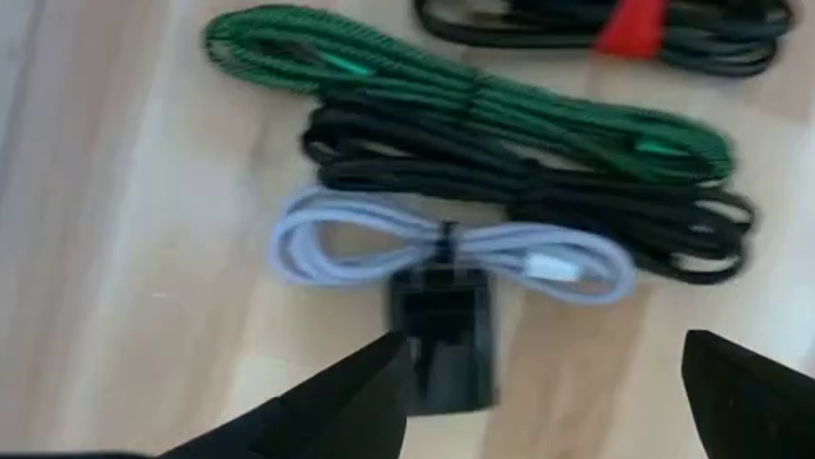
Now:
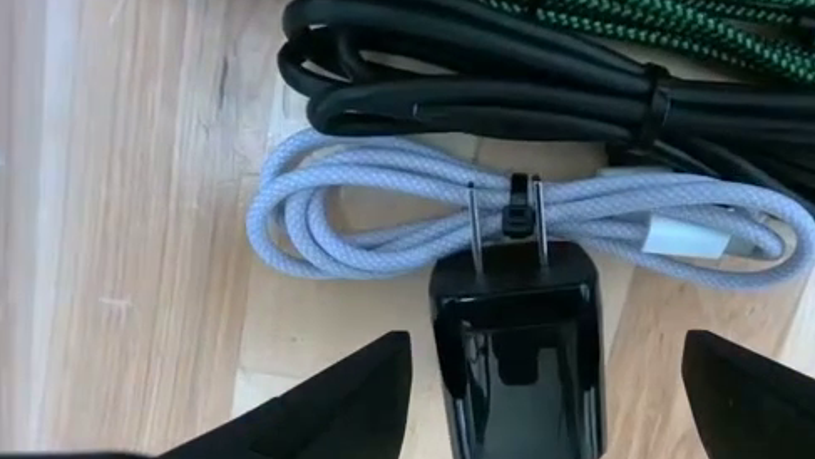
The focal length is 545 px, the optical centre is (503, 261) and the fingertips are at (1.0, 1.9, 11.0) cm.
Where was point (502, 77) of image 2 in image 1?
[440, 160]
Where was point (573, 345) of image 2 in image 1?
[476, 327]
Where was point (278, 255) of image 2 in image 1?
[285, 267]
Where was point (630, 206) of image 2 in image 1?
[515, 244]
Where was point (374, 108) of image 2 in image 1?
[359, 173]
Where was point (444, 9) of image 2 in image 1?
[406, 118]
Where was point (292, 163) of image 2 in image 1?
[299, 205]
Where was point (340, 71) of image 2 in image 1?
[339, 150]
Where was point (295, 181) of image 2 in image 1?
[301, 217]
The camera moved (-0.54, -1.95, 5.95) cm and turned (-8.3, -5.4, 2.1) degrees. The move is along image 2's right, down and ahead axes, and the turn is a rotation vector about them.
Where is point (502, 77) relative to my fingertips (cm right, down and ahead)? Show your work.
In image 1: (440, 160)
Lens distortion: small
Without the rotation = (440, 160) rotated by (8.3, 5.4, -2.1) degrees = (485, 78)
Disparity in x = 485 - 502 = -17 px
Pixels from centre = 485 - 503 = -18 px
Depth = (focal length * move right - pixels from centre * move ahead) / disparity = (545 * (-0.54) - (-18) * 5.95) / (-17) = (-294.3 - (-107.1)) / (-17) = -187.2 / (-17) = 11.0 cm
Right of the camera = (x - centre x) * depth / focal length = (502 - 503) * 11.0 / 545 = 0.0 cm
Down from the camera = (y - centre y) * depth / focal length = (77 - 261) * 11.0 / 545 = -3.7 cm
Offset = (right, down, depth) - fingertips = (0.0, -3.7, 11.0) - (1.0, 1.9, 11.0) = (-1.0, -5.6, 0.0) cm
Would closing now pinch that exact spot? no
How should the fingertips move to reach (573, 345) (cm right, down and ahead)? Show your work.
In image 1: (476, 327)
Lens distortion: small
Without the rotation = (476, 327) rotated by (8.3, 5.4, -2.1) degrees = (528, 248)
Disparity in y = 248 - 345 = -97 px
Pixels from centre = 248 - 261 = -13 px
Depth = (focal length * move down - pixels from centre * move ahead) / disparity = (545 * (-1.95) - (-13) * 5.95) / (-97) = (-1062.75 - (-77.35)) / (-97) = -985.4 / (-97) = 10.2 cm
Right of the camera = (x - centre x) * depth / focal length = (573 - 503) * 10.2 / 545 = 1.3 cm
Down from the camera = (y - centre y) * depth / focal length = (345 - 261) * 10.2 / 545 = 1.6 cm
Offset = (right, down, depth) - fingertips = (1.3, 1.6, 10.2) - (1.0, 1.9, 11.0) = (0.3, -0.3, -0.8) cm
Would closing now pinch that exact spot? yes
